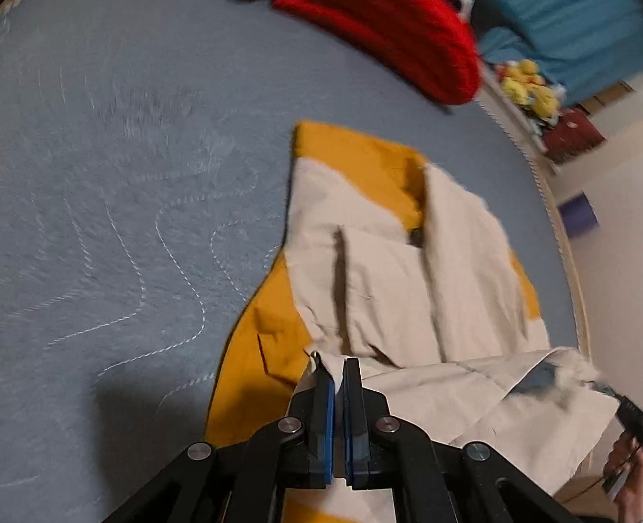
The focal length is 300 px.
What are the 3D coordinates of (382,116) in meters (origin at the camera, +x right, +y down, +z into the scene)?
(0.108, -0.272, 0.489)

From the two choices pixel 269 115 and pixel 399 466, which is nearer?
pixel 399 466

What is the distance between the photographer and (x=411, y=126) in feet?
1.77

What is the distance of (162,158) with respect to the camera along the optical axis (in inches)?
9.44

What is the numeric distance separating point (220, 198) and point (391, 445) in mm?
248

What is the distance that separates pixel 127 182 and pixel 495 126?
1.39 meters

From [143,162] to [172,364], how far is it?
182 mm

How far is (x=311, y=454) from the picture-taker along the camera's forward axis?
65 millimetres

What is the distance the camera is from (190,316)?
206mm

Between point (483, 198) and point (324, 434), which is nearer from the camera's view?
point (324, 434)

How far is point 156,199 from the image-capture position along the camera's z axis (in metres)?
0.22

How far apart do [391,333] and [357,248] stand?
0.284 ft

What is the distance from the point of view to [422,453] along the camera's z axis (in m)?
0.06

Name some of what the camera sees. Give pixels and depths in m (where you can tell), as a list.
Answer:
- grey bed (101,212): 0.193 m
- big coat (390,269)

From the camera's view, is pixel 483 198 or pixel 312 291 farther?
pixel 483 198

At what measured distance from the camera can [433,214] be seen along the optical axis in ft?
1.17

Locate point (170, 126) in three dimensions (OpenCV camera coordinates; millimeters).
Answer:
(-159, -144, 256)

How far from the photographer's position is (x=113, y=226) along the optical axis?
19.6 cm
